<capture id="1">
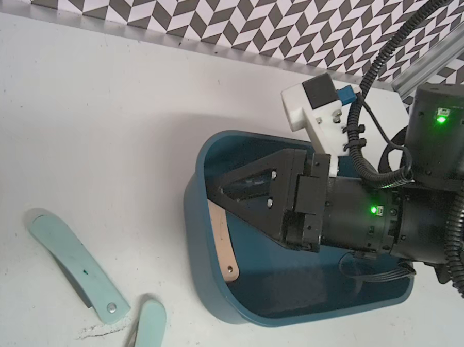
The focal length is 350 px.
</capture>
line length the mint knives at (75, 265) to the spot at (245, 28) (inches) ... 14.6
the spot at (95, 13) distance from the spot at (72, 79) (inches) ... 4.1
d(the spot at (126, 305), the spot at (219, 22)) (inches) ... 14.0
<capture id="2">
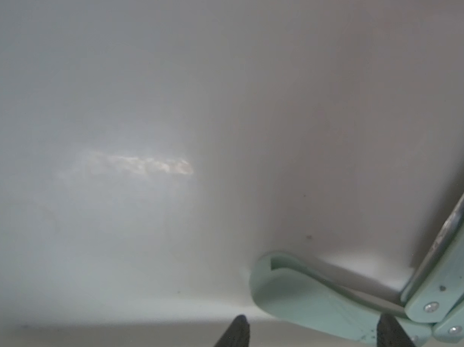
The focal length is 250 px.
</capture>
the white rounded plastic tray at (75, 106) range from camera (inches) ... 2.7
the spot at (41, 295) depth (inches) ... 4.1
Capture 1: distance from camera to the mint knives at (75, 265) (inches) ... 10.0
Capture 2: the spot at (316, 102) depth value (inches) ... 2.6
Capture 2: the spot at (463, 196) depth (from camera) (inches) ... 3.0
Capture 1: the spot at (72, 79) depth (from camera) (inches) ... 13.1
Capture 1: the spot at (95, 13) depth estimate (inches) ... 15.5
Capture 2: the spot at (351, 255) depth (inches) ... 3.7
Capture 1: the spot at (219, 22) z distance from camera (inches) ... 18.3
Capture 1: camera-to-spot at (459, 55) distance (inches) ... 26.6
